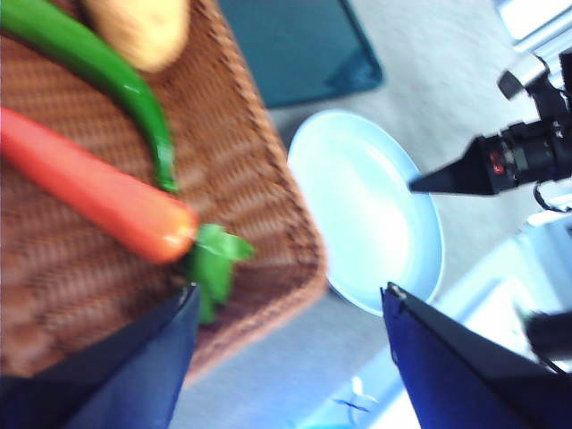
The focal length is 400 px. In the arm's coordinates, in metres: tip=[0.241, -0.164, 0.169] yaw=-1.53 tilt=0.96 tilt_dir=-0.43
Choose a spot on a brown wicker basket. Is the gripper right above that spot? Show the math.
Brown wicker basket: pixel (267, 206)
Where the gripper would land: (154, 355)
Offset right in the picture ~ 0.054 m
Offset up in the picture ~ 0.101 m
Picture right, in the arm's axes = (cos(yaw), sin(yaw)) = (cos(-1.53), sin(-1.53)) = (0.041, -0.999)
Picture up, in the arm's axes = (-sin(yaw), cos(yaw)) = (0.999, 0.041)
Move = offset right * picture right + offset up * picture up = 0.054 * (0.041, -0.999) + 0.101 * (0.999, 0.041) = (0.103, -0.050) m
New position = tip + move = (0.241, -0.164) + (0.103, -0.050) = (0.344, -0.214) m
Distance to move = sqrt(0.103**2 + (-0.050)**2) = 0.114 m
Lined up (within 0.02 m)? 0.114 >= 0.02, so no
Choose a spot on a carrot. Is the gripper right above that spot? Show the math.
Carrot: pixel (89, 191)
Where the gripper would land: (154, 355)
Offset right in the picture ~ -0.058 m
Offset up in the picture ~ 0.078 m
Picture right, in the arm's axes = (cos(yaw), sin(yaw)) = (cos(-1.53), sin(-1.53)) = (0.041, -0.999)
Picture up, in the arm's axes = (-sin(yaw), cos(yaw)) = (0.999, 0.041)
Move = offset right * picture right + offset up * picture up = -0.058 * (0.041, -0.999) + 0.078 * (0.999, 0.041) = (0.076, 0.061) m
New position = tip + move = (0.241, -0.164) + (0.076, 0.061) = (0.317, -0.103) m
Distance to move = sqrt(0.076**2 + 0.061**2) = 0.097 m
Lined up (within 0.02 m)? 0.097 >= 0.02, so no
